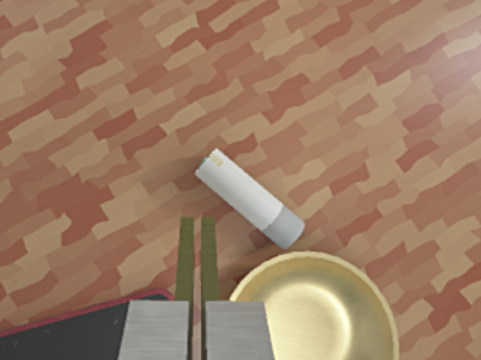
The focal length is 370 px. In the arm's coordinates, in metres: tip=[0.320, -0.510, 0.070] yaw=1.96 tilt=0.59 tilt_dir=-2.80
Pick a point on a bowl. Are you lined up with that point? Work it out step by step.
Bowl: at (324, 322)
Where the gripper would land: (193, 221)
Gap right in the image ≈ 0.079 m
Gap up in the image ≈ -0.060 m
Image right, in the arm's axes = (cos(yaw), sin(yaw)) = (cos(1.96), sin(1.96)) = (-0.379, 0.925)
Image up, in the arm's axes = (-sin(yaw), cos(yaw)) = (-0.925, -0.379)
Move = gap right * image right + gap up * image up = 0.079 * (-0.379, 0.925) + (-0.060) * (-0.925, -0.379) = (0.026, 0.096) m
Target = tip + move = (0.320, -0.510) + (0.026, 0.096) = (0.346, -0.414) m
Distance to move = sqrt(0.026^2 + 0.096^2) = 0.099 m
Lined up (within 0.02 m)? 0.099 >= 0.02, so no
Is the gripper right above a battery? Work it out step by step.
Battery: at (249, 198)
Where the gripper would land: (193, 221)
Gap right in the image ≈ 0.033 m
Gap up in the image ≈ 0.015 m
Image right, in the arm's axes = (cos(yaw), sin(yaw)) = (cos(1.96), sin(1.96)) = (-0.379, 0.925)
Image up, in the arm's axes = (-sin(yaw), cos(yaw)) = (-0.925, -0.379)
Move = gap right * image right + gap up * image up = 0.033 * (-0.379, 0.925) + 0.015 * (-0.925, -0.379) = (-0.026, 0.025) m
Target = tip + move = (0.320, -0.510) + (-0.026, 0.025) = (0.294, -0.485) m
Distance to move = sqrt((-0.026)^2 + 0.025^2) = 0.036 m
Lined up (within 0.02 m)? 0.036 >= 0.02, so no
